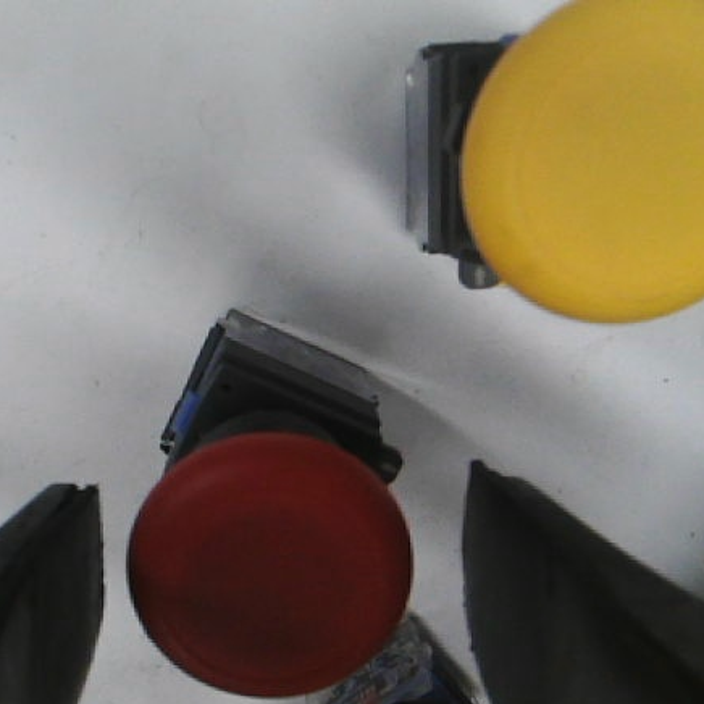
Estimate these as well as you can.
Give your best guess for how wide the red button at [270, 553] is. Measure in centimetres. Leave out the unit. -> 3.7
Tell me the distance from the camera to the yellow button at [628, 152]. Measure in centimetres. Leave out the unit. -> 9.0
